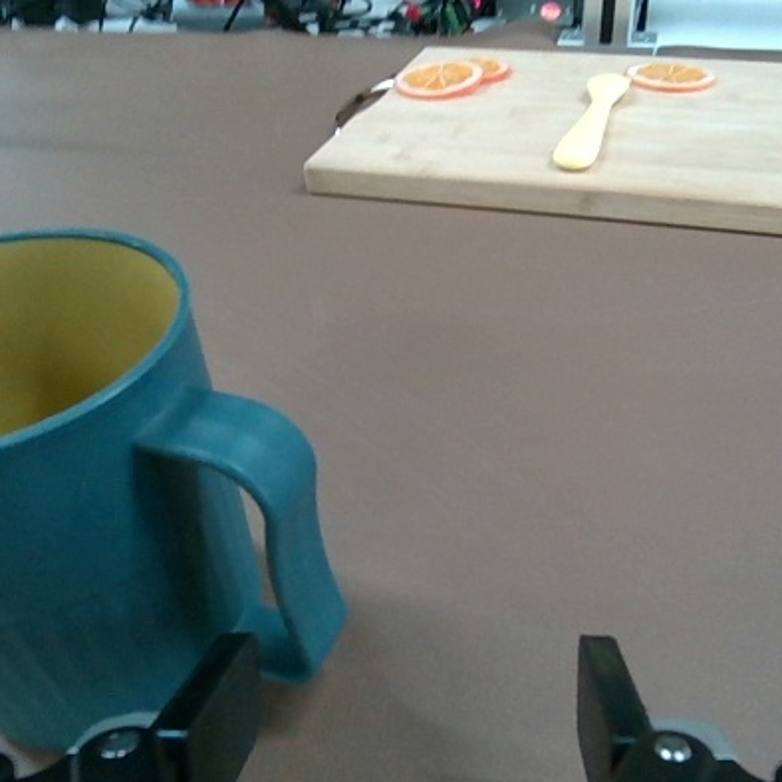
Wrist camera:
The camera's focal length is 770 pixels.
Prompt: Say how the jaws should travel, in their own frame, to arrive at the teal cup at (42, 467). Tell me briefly.
Response: Move the gripper 6.1 centimeters left, 5.5 centimeters up and 3.0 centimeters back.

Prompt: Are my finger tips less than 3 centimeters off from the handle at (241, 437)? Answer yes or no.
Response: no

